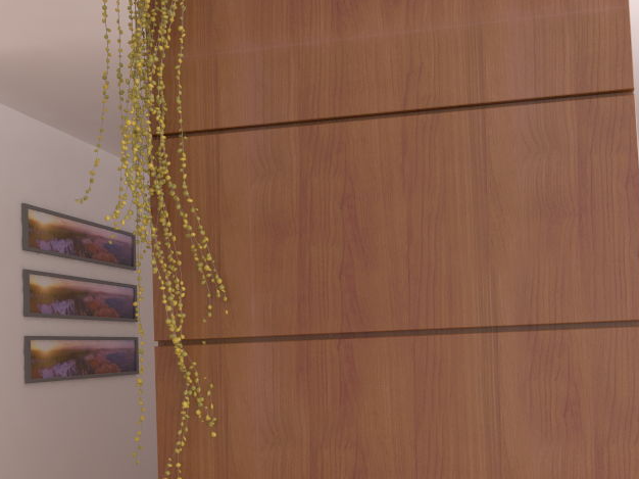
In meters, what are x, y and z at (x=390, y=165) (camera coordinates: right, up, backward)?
(0.13, 0.13, -1.66)

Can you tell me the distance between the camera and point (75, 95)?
15.1 feet

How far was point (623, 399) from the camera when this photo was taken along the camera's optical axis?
60.1 inches

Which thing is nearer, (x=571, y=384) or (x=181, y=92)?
(x=571, y=384)

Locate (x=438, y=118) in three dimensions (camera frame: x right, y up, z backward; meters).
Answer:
(0.21, 0.22, -1.65)

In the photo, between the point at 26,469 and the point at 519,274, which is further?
the point at 26,469

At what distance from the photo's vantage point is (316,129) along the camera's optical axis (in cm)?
170

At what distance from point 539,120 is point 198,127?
636mm

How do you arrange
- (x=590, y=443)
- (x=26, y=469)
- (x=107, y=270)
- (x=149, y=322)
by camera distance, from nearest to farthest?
(x=590, y=443) < (x=26, y=469) < (x=107, y=270) < (x=149, y=322)

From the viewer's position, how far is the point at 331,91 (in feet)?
5.58

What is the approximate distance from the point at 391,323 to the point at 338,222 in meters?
0.21

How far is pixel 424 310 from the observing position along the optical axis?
5.31ft

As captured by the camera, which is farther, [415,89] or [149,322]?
[149,322]

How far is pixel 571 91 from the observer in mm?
1604

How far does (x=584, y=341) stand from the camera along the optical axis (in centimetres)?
155

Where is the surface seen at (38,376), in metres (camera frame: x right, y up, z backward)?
(-1.50, -0.73, -4.81)

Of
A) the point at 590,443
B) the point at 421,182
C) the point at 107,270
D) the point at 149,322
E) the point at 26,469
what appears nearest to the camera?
the point at 590,443

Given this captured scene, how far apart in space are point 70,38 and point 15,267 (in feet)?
4.71

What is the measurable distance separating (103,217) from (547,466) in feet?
15.0

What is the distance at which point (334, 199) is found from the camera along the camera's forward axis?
1.68 m

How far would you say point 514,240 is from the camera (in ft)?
5.24

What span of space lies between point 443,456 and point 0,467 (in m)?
3.43

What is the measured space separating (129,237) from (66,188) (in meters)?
0.85
